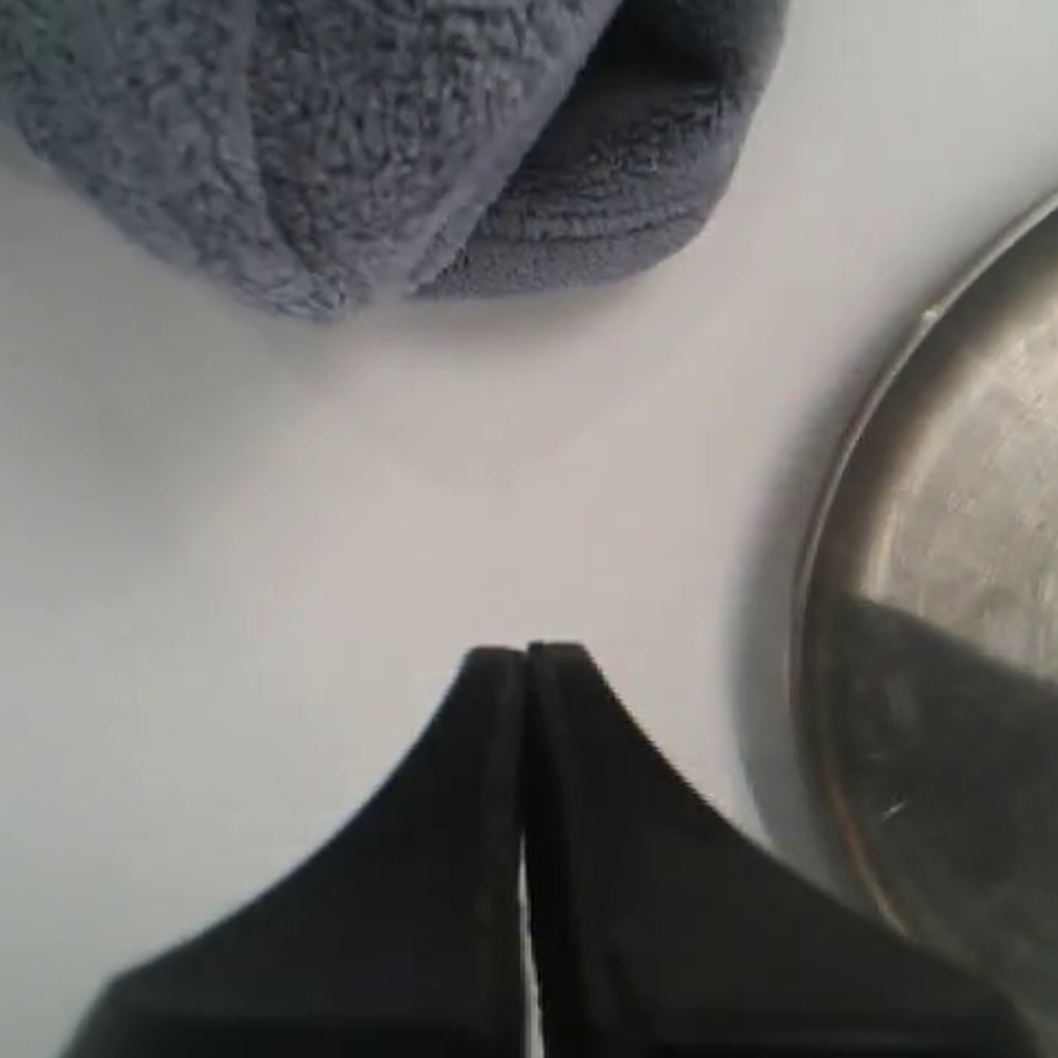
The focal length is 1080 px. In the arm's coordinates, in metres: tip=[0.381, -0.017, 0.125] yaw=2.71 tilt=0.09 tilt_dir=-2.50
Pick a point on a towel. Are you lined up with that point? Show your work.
Towel: at (327, 155)
Going straight down, the gripper lands at: (494, 436)
Offset right in the image ≈ -0.026 m
Offset up in the image ≈ 0.065 m
Image right, in the arm's axes = (cos(yaw), sin(yaw)) = (cos(2.71), sin(2.71)) = (-0.908, 0.418)
Image up, in the arm's axes = (-sin(yaw), cos(yaw)) = (-0.418, -0.908)
Move = offset right × image right + offset up × image up = -0.026 × (-0.908, 0.418) + 0.065 × (-0.418, -0.908) = (-0.004, -0.070) m
Target = tip + move = (0.381, -0.017) + (-0.004, -0.070) = (0.377, -0.087) m
Distance to move = √((-0.004)² + (-0.070)²) = 0.070 m
Lined up (within 0.02 m)? 0.070 ≥ 0.02, so no
